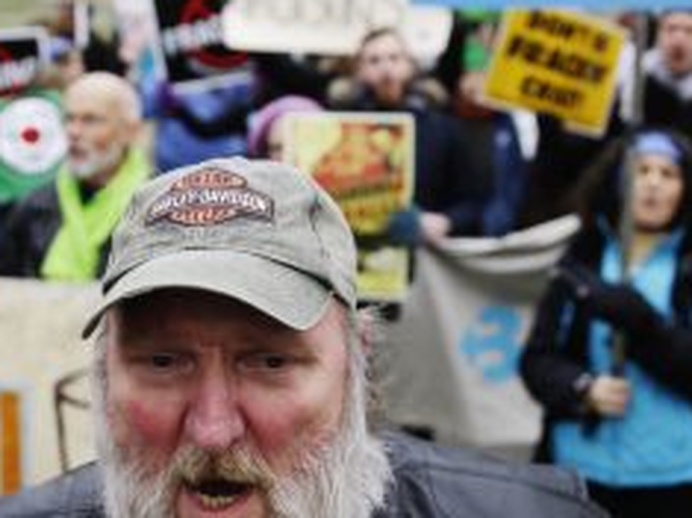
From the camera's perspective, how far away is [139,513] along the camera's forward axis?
4.90ft

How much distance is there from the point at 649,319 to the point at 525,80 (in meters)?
1.27

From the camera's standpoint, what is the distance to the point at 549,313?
3.33 metres

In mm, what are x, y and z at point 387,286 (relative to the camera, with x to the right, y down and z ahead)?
(124, 85, 4047)

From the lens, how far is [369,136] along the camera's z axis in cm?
402

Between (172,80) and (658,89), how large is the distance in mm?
1991

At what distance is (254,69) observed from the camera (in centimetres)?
601

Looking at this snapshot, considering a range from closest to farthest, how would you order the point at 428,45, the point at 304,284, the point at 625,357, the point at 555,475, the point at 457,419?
the point at 304,284 → the point at 555,475 → the point at 625,357 → the point at 457,419 → the point at 428,45

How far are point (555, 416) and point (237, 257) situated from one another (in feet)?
6.77

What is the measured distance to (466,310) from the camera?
4.47 metres

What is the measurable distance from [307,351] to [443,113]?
3501 millimetres

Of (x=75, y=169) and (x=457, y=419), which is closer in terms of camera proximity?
(x=75, y=169)

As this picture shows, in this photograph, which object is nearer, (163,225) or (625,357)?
(163,225)

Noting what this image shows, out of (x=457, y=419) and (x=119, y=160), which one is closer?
(x=119, y=160)

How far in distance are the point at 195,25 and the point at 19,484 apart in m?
2.58

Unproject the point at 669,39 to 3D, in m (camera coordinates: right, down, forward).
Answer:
(1.28, -0.88, 5.22)

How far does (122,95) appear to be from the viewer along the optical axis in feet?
12.1

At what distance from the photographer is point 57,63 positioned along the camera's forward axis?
22.5 ft

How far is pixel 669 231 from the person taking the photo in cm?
335

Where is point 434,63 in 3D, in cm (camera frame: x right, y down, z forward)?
(42, -95, 623)

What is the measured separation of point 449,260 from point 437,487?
272 cm

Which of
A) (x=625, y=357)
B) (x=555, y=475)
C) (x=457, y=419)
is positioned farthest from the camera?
(x=457, y=419)

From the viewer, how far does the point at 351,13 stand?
569cm
